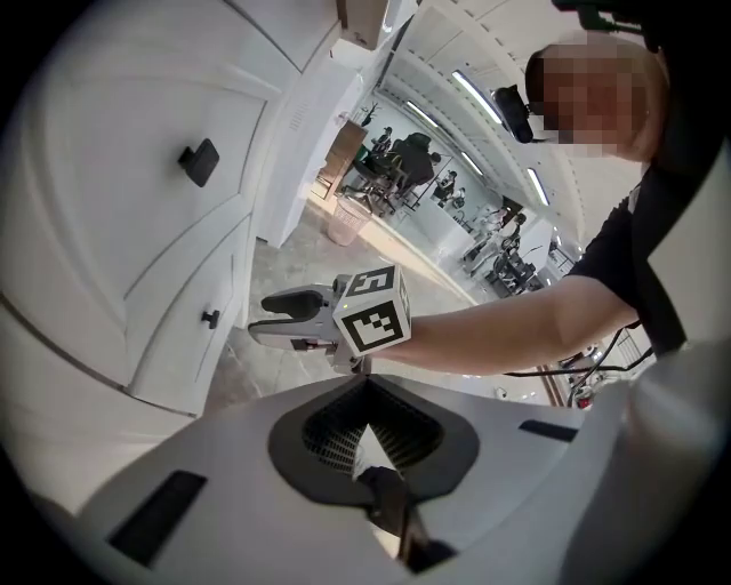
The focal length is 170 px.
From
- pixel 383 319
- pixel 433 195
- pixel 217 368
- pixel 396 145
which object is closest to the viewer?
pixel 383 319

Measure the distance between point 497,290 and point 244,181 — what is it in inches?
230.43

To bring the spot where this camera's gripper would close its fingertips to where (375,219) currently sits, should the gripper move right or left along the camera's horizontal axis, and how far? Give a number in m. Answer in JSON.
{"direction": "right", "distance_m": 0.112}

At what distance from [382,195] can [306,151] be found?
7.799 feet

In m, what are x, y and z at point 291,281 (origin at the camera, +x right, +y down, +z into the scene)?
(-0.362, -0.046, 0.810)

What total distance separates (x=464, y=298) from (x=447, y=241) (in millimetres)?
1634

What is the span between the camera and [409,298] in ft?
4.383

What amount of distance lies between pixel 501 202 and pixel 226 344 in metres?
8.843

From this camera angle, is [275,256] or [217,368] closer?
[217,368]

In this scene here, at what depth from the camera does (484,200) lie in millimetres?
6123

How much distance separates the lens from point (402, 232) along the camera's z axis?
2.502m

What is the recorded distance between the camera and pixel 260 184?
0.234 meters

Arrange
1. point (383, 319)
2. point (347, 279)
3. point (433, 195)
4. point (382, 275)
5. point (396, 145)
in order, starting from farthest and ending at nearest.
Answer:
point (433, 195) > point (396, 145) > point (347, 279) > point (382, 275) > point (383, 319)

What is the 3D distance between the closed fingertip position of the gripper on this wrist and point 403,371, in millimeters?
816

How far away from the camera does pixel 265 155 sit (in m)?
0.191

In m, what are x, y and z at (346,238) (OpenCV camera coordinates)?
(-0.138, -0.380, 1.212)

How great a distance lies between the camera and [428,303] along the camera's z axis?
147.7 cm

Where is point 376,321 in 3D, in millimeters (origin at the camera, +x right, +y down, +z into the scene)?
(10, 30, 168)

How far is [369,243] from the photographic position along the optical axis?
61.36 inches

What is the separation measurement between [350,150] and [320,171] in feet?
1.114

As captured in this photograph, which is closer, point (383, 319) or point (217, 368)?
point (383, 319)

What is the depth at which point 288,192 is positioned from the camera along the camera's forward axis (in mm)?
656

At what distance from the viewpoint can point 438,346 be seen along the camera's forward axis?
215mm

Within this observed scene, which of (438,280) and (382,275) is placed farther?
(438,280)

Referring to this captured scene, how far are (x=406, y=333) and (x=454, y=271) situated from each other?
306.1 cm

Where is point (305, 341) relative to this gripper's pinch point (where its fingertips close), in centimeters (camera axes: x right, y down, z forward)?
(-7.8, 0.5, 8.3)

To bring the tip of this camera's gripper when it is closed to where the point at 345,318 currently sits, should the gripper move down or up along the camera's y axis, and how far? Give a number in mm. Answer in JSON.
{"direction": "up", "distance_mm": 28}
